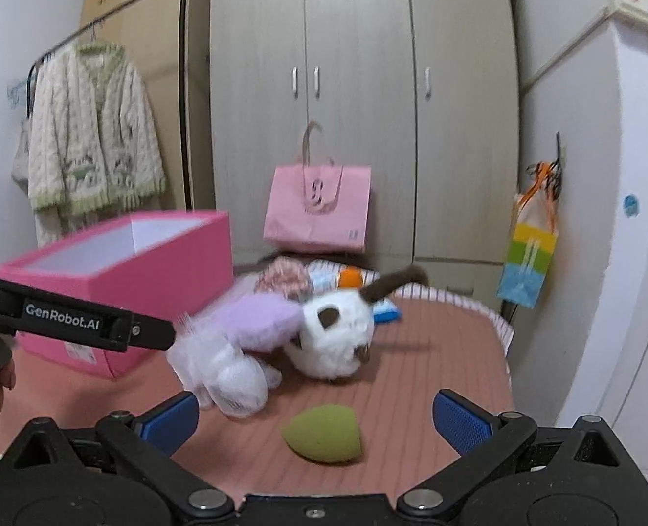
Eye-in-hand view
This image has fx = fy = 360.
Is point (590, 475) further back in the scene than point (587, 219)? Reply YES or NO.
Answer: NO
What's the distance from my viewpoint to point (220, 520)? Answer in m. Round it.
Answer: 0.05
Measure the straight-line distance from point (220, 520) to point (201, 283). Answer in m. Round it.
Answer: 0.43
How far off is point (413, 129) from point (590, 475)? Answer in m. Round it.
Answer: 1.16
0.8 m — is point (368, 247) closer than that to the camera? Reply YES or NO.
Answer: NO
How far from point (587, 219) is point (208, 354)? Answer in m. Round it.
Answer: 0.70
